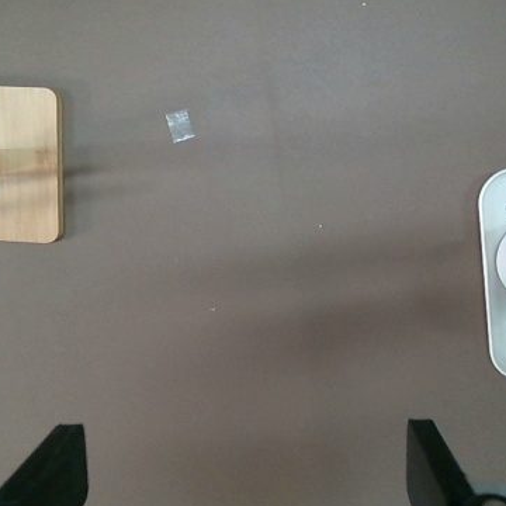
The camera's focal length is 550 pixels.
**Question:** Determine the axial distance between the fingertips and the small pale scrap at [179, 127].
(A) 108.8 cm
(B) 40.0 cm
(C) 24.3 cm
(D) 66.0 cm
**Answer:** (B)

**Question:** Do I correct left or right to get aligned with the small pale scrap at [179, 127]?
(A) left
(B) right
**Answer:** (A)

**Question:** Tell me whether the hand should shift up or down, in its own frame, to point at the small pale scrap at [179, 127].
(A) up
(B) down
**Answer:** (A)

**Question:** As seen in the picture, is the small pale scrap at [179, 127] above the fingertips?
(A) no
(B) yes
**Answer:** (B)

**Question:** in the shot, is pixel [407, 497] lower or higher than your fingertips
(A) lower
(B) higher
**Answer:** (A)

